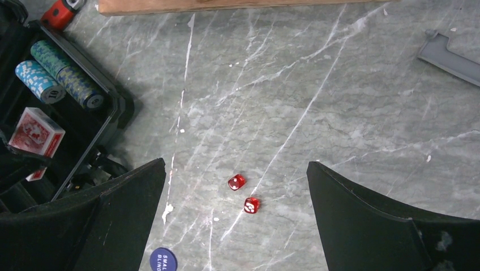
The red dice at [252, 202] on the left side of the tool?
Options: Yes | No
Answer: No
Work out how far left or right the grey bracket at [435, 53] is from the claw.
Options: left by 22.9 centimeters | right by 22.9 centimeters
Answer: right by 22.9 centimeters
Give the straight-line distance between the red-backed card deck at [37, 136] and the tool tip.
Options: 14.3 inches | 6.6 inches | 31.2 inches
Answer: 14.3 inches
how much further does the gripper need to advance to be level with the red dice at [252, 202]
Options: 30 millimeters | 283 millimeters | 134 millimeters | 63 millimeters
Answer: 63 millimeters
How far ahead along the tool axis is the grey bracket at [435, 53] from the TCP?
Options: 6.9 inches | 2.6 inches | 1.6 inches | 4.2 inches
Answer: 6.9 inches
